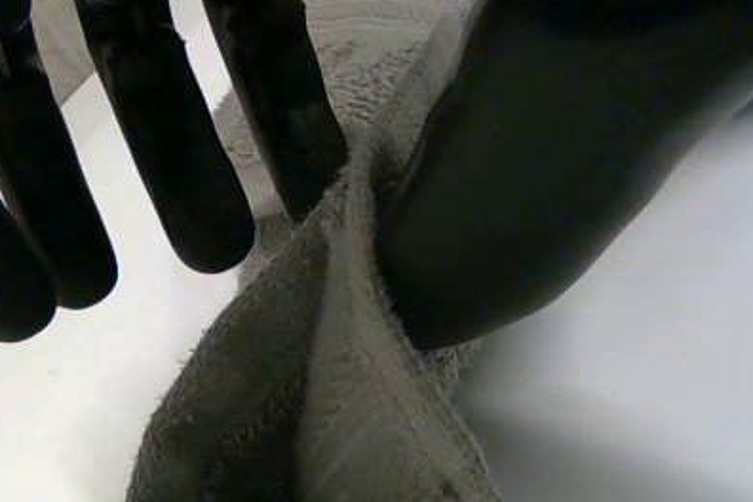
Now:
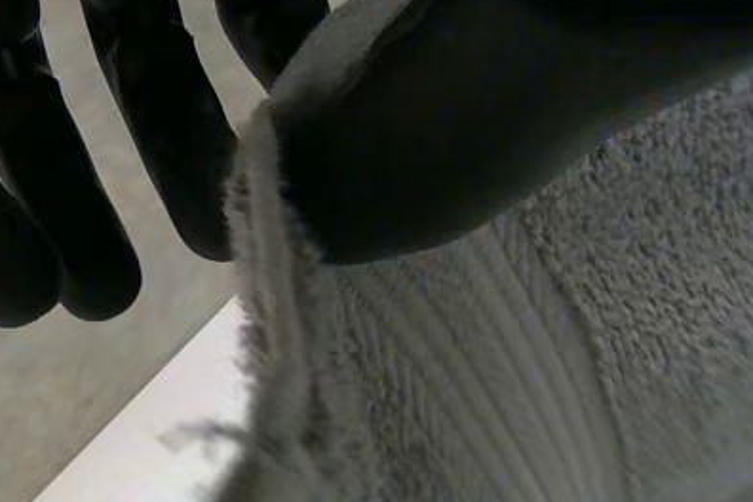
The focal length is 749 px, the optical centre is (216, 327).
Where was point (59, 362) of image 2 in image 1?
out of view
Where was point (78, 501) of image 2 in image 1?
out of view
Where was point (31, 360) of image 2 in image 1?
out of view
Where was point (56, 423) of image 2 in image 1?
out of view
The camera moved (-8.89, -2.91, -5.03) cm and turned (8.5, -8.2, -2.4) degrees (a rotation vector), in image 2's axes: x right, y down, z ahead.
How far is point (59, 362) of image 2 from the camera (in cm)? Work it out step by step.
In image 1: out of view, so can't triangulate
Estimated depth ≈ 70.0 cm
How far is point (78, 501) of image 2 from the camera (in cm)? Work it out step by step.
In image 1: out of view, so can't triangulate
Estimated depth ≈ 62.4 cm
